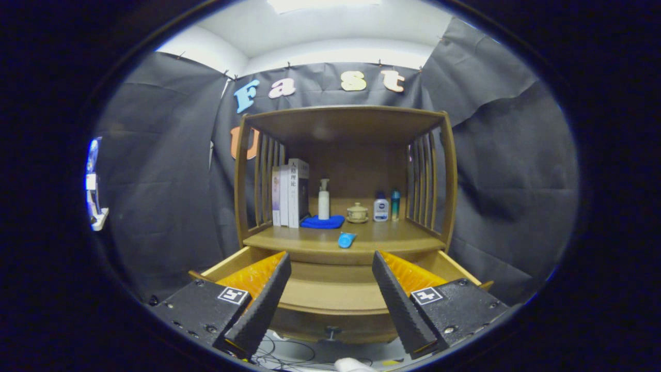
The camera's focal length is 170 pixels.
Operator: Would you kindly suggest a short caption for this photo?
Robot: Robot gripper facing a wooden cabinet
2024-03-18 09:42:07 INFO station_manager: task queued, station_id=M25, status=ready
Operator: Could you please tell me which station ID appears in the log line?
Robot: The station ID in the log line is M25.
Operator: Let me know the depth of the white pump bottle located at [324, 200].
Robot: Approx. 66.2 cm
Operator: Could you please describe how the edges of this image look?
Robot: The edges are black, with the scene shown inside a rounded fisheye view.
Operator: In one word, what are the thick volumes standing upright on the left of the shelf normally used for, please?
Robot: Reading
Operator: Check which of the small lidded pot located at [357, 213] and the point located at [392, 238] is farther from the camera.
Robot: The small lidded pot
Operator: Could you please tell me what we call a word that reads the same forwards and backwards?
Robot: A palindrome
